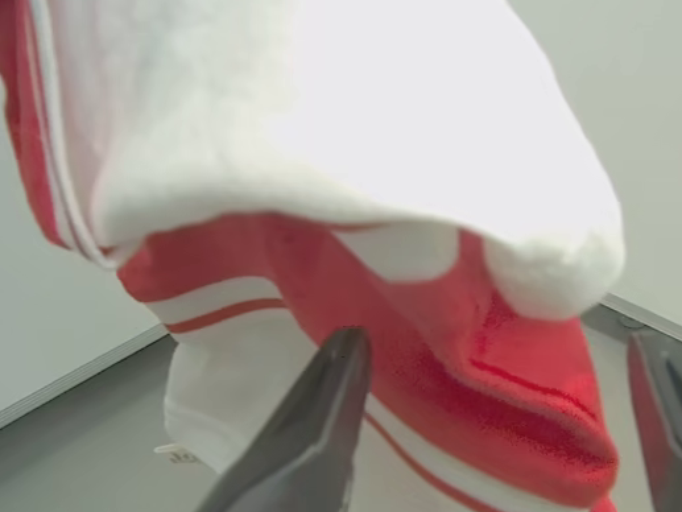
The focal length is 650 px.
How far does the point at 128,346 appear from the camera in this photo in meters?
0.721

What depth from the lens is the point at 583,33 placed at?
62.4cm

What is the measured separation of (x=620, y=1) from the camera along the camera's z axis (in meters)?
0.584

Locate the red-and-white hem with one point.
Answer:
[488,389]

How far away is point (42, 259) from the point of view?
624 mm

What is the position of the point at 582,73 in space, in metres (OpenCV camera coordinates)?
(0.248, -0.190, 0.643)

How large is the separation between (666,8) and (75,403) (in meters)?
0.738

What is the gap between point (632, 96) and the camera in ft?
2.008

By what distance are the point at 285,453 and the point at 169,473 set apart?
0.645 m

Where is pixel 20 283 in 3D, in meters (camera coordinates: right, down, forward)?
(-0.272, 0.025, 0.620)

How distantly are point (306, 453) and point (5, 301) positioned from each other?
603mm

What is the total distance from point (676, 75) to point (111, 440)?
0.679m

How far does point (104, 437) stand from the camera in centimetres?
73.0

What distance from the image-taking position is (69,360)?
0.683 meters

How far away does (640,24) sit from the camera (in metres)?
0.579
